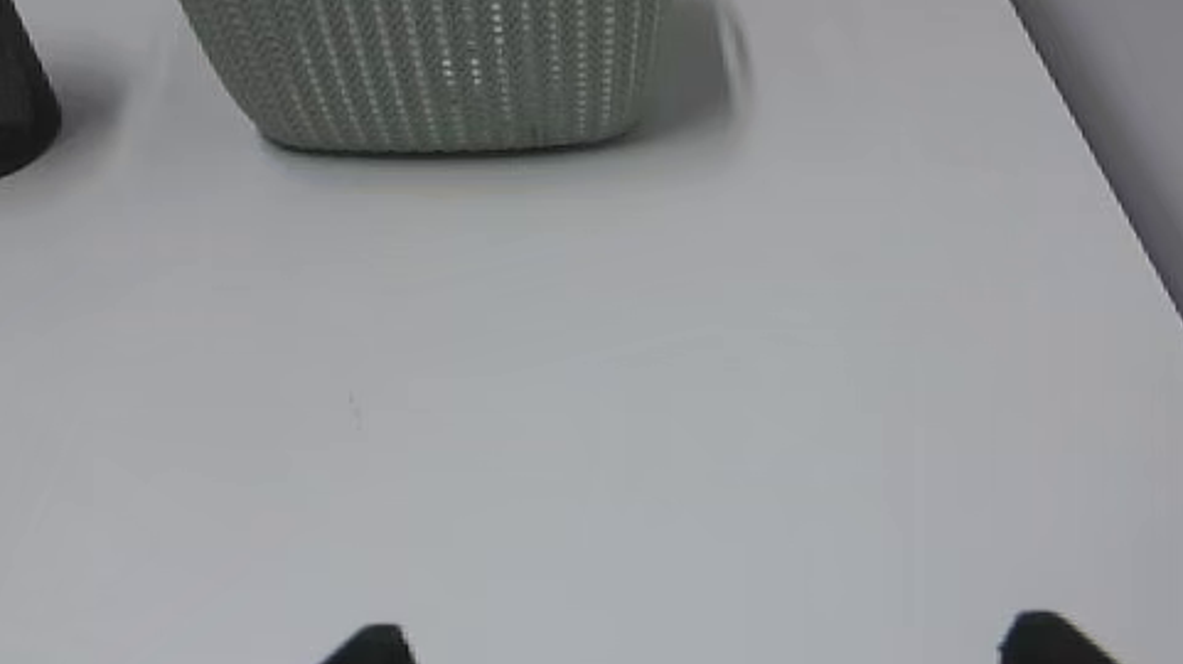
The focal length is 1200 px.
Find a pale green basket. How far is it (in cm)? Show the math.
Position in the image: (431, 30)
Opposite edges: (197, 36), (660, 36)
Span in pixels = 660 − 197 = 463 px
True span ≈ 17.6 cm
Distance from the camera = focal length × true span / span in pixels = 1200 × 17.6 / 463 = 45.6 cm
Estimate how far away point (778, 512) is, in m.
0.40
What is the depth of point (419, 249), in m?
0.47
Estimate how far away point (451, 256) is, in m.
0.47
